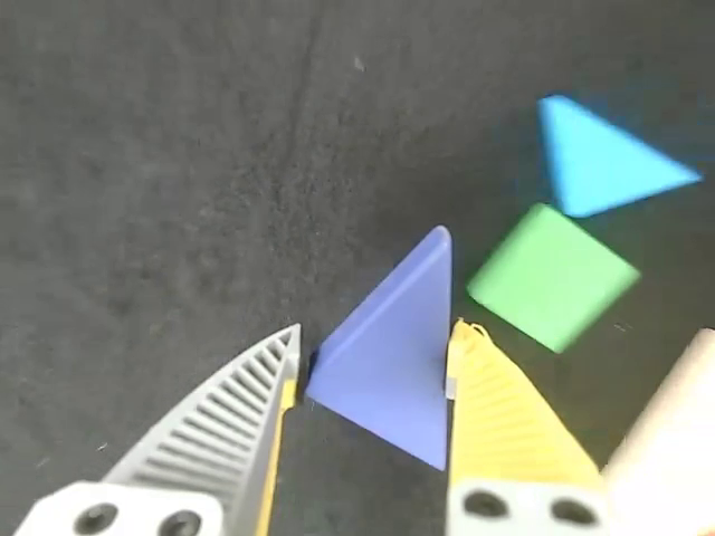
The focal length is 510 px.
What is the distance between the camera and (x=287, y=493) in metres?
0.196

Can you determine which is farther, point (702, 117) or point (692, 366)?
point (692, 366)

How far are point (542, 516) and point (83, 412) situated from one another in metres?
0.163

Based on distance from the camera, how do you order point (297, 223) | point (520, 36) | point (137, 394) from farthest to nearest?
point (137, 394) → point (297, 223) → point (520, 36)

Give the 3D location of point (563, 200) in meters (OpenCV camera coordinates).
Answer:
(0.061, -0.017, 0.142)

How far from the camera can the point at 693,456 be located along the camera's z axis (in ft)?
0.586

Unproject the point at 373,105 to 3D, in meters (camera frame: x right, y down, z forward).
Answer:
(0.007, -0.041, 0.134)

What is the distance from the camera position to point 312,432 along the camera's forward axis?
7.23 inches

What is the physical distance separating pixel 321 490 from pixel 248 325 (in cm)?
7.7

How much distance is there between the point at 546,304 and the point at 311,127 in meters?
0.084

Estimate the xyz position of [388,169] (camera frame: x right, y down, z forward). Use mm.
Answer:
(12, -26, 141)

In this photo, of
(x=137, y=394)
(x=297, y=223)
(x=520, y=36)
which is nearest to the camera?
(x=520, y=36)

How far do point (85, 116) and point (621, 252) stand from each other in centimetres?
15.6

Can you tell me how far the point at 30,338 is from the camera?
0.548 feet

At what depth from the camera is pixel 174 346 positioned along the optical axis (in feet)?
0.552

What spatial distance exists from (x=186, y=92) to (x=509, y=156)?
0.289ft

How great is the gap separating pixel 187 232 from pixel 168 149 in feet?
0.082

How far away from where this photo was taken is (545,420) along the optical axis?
0.095m

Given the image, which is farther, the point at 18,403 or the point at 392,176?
the point at 18,403

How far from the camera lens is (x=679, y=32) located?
4.91 inches

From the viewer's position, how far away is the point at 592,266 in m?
0.144

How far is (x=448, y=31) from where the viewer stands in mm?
126

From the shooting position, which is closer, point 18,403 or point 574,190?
point 574,190
